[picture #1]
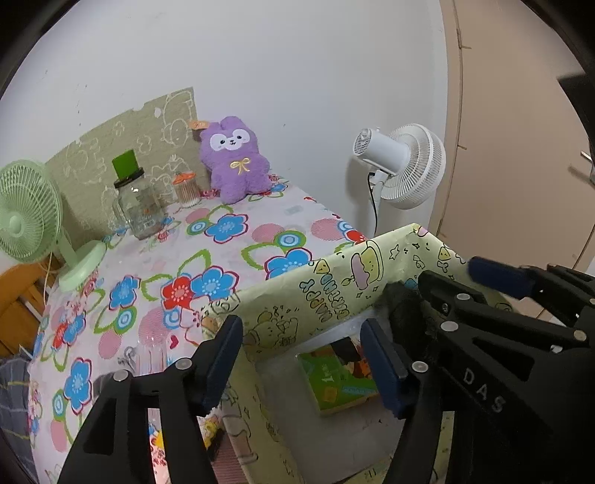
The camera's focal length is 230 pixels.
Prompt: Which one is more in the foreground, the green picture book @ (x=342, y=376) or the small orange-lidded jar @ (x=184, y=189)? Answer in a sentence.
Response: Out of the green picture book @ (x=342, y=376) and the small orange-lidded jar @ (x=184, y=189), closest to the camera is the green picture book.

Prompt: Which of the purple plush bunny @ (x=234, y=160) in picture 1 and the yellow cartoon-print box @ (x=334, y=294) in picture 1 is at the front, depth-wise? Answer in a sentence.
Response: Between the yellow cartoon-print box @ (x=334, y=294) in picture 1 and the purple plush bunny @ (x=234, y=160) in picture 1, the nearer to the camera turns out to be the yellow cartoon-print box.

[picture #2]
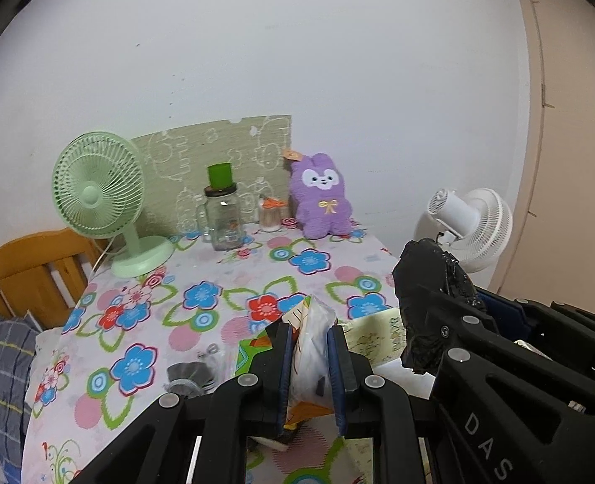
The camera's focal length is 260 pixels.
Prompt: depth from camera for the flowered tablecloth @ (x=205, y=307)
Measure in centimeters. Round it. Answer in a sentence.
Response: The camera is separated from the flowered tablecloth @ (x=205, y=307) by 40 cm.

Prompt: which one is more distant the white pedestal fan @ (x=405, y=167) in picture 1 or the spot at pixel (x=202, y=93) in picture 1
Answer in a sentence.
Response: Comparing the spot at pixel (x=202, y=93) in picture 1 and the white pedestal fan @ (x=405, y=167) in picture 1, the more distant object is the white pedestal fan @ (x=405, y=167) in picture 1.

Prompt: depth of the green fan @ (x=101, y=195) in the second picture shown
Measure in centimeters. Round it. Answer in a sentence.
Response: The green fan @ (x=101, y=195) in the second picture shown appears at a camera distance of 35 cm.

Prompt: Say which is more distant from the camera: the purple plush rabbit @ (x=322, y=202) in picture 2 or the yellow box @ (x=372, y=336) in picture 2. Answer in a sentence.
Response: Seen from the camera, of the purple plush rabbit @ (x=322, y=202) in picture 2 and the yellow box @ (x=372, y=336) in picture 2 the further one is the purple plush rabbit.

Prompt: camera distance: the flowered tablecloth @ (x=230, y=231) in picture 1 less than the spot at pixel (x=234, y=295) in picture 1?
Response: no

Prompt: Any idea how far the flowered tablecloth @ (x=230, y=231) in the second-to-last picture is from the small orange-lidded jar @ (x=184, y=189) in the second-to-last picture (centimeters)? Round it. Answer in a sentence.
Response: The real-world distance between the flowered tablecloth @ (x=230, y=231) in the second-to-last picture and the small orange-lidded jar @ (x=184, y=189) in the second-to-last picture is approximately 19 cm.

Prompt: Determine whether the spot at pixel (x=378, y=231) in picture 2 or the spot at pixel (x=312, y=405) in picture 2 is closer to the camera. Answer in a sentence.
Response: When the spot at pixel (x=378, y=231) in picture 2 and the spot at pixel (x=312, y=405) in picture 2 are compared by distance to the camera, the closer is the spot at pixel (x=312, y=405) in picture 2.

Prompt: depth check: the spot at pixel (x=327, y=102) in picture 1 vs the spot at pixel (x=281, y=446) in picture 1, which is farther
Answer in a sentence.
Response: Out of the spot at pixel (x=327, y=102) in picture 1 and the spot at pixel (x=281, y=446) in picture 1, the one further from the camera is the spot at pixel (x=327, y=102) in picture 1.

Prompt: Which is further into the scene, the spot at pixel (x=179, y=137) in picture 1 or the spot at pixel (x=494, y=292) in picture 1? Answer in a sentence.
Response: Given the spot at pixel (x=179, y=137) in picture 1 and the spot at pixel (x=494, y=292) in picture 1, the farther one from the lens is the spot at pixel (x=179, y=137) in picture 1.

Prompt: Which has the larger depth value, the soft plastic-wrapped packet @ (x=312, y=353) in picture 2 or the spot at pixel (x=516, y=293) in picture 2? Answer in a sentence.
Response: Of the soft plastic-wrapped packet @ (x=312, y=353) in picture 2 and the spot at pixel (x=516, y=293) in picture 2, the camera is farther from the spot at pixel (x=516, y=293) in picture 2.

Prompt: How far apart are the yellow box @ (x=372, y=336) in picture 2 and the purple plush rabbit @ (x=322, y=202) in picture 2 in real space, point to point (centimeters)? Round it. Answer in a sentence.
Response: The actual distance between the yellow box @ (x=372, y=336) in picture 2 and the purple plush rabbit @ (x=322, y=202) in picture 2 is close to 38 cm.

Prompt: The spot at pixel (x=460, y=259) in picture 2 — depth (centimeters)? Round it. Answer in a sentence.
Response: The picture puts the spot at pixel (x=460, y=259) in picture 2 at a depth of 66 cm.

